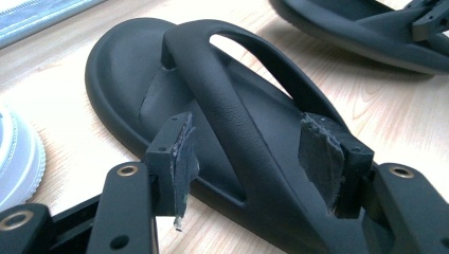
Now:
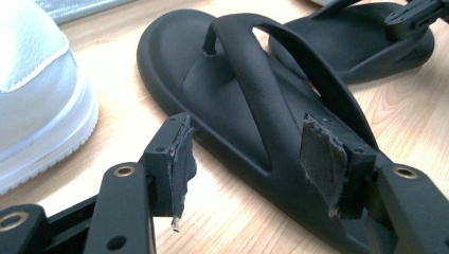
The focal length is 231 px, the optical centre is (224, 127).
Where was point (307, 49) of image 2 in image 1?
[274, 54]
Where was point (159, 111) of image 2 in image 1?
[117, 143]
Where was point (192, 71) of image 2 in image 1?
[150, 91]
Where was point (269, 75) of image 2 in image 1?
[232, 95]
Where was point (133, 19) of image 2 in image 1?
[80, 35]
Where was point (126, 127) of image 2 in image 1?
[82, 167]
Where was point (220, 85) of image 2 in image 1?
[184, 103]
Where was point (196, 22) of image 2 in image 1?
[151, 32]
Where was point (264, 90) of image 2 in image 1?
[228, 113]
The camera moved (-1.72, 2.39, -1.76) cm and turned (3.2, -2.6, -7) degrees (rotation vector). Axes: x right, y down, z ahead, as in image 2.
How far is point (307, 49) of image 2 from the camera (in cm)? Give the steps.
Match in image 1: (274, 54)
Lens distortion: small
With the camera's turn undone = (274, 54) rotated by (-3.2, 2.6, 7) degrees = (292, 74)
Disparity in y = 74 - 49 = 25 px
Pixels from centre = 74 - 127 = -53 px
Depth = (focal length * move down - pixels from centre * move ahead) / disparity = (231 * 2.39 - (-53) * (-1.76)) / 25 = (552.09 - 93.28) / 25 = 458.81 / 25 = 18.4 cm
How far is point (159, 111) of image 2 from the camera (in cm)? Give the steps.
Match in image 1: (117, 143)
Lens distortion: small
With the camera's turn undone = (117, 143) rotated by (-3.2, 2.6, 7) degrees = (127, 143)
Disparity in x = 127 - 159 = -32 px
Pixels from centre = 127 - 224 = -97 px
Depth = (focal length * move right - pixels from centre * move ahead) / disparity = (231 * (-1.72) - (-97) * (-1.76)) / (-32) = (-397.32 - 170.72) / (-32) = -568.04 / (-32) = 17.8 cm
